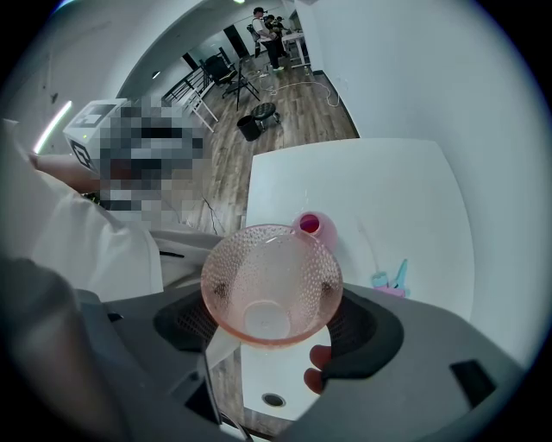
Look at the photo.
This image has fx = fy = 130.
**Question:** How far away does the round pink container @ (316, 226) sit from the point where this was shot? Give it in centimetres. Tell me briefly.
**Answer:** Relative to the camera, the round pink container @ (316, 226) sits at a depth of 15.3 centimetres.

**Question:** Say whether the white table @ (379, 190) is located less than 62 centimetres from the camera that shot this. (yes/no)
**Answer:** yes

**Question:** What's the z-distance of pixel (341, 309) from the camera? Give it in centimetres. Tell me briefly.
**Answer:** Along the camera's viewing axis, pixel (341, 309) is 6.0 centimetres out.

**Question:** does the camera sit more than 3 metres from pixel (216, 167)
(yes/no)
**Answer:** no

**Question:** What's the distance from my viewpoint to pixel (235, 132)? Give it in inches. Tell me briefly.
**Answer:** Along the camera's viewing axis, pixel (235, 132) is 72.5 inches out.

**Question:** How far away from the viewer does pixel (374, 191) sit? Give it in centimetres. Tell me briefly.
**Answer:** From the viewpoint of this photo, pixel (374, 191) is 26.6 centimetres away.

